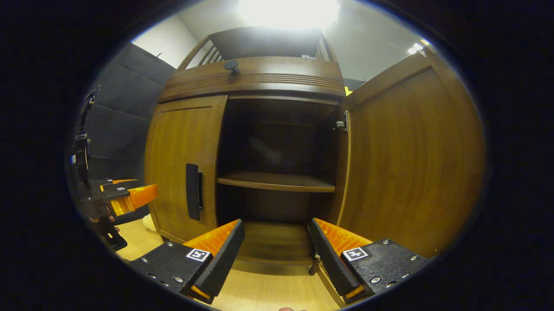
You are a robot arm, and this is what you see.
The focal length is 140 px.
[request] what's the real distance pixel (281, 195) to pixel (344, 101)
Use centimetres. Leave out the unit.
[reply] 52.4
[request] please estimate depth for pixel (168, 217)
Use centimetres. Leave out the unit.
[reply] 28.2
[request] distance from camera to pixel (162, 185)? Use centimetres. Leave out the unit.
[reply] 28.6
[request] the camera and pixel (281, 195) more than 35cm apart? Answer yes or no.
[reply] Yes.
